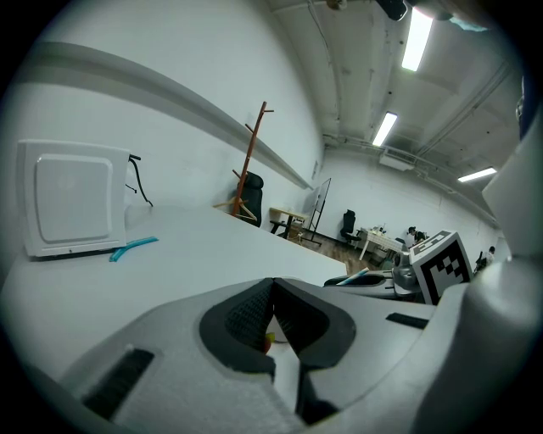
[request] Please tell me the depth of the surface at 264,170 as seen from the camera. Give it in centimeters. No need to be exact. Format: JSON
[reply] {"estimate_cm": 173}
[request] Tell me how far into the scene the surface at 153,203 sits, measured from the camera. Give it in centimeters. No need to be exact. Format: JSON
[reply] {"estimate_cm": 68}
[request] How far from the surface at 332,244 is the surface at 291,197 (centimeters)? No need to be exact. Format: JSON
[reply] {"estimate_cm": 194}
[request] Taking depth into account, what's the distance between the surface at 153,203 and the surface at 378,278 (centimeters)? No need to be exact. Format: JSON
[reply] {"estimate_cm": 111}
